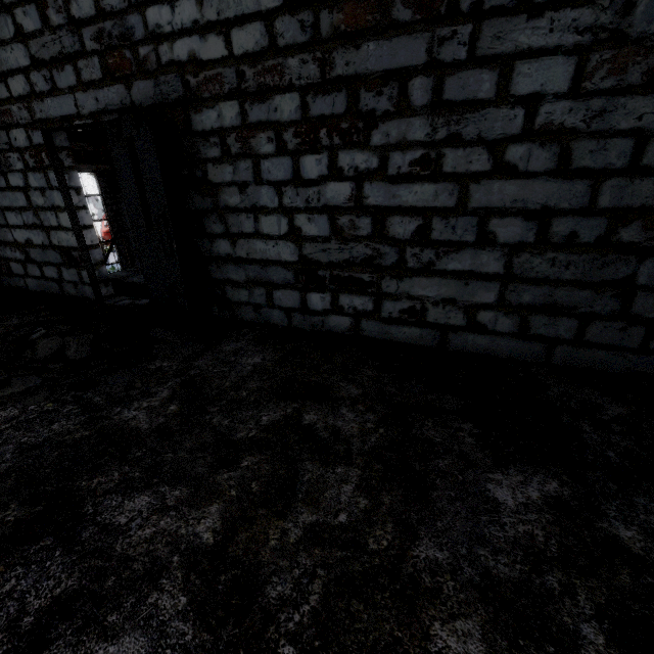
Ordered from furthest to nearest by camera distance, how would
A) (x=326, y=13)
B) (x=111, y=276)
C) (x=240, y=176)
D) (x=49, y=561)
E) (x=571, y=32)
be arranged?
(x=111, y=276) > (x=240, y=176) > (x=326, y=13) > (x=571, y=32) > (x=49, y=561)

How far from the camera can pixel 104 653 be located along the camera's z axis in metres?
1.18

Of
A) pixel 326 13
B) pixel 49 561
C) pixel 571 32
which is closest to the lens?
pixel 49 561

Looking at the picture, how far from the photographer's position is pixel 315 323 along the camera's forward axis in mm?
3574

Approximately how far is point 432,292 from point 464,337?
0.52m

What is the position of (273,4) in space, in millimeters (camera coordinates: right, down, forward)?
(-421, -2530, 2566)

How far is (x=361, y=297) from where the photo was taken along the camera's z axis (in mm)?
3258

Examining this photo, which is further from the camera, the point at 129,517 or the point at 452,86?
the point at 452,86

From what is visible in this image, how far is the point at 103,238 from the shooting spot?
3184 centimetres

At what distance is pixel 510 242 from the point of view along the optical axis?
260 centimetres

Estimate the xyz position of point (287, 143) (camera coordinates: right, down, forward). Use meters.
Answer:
(-0.35, -1.65, 2.94)

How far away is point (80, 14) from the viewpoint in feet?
10.5

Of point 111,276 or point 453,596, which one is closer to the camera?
point 453,596

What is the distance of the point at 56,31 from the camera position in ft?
11.0

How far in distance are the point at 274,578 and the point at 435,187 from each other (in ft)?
9.06

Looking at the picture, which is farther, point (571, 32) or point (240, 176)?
point (240, 176)

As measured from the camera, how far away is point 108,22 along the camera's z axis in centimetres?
311

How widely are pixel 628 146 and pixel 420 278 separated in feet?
5.20

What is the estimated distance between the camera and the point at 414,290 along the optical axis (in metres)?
3.04

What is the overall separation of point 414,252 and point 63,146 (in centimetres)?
465

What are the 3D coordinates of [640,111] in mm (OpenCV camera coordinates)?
(1979, -1359, 2066)

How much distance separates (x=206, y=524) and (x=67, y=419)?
60.3 inches

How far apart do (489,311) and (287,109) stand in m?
2.48
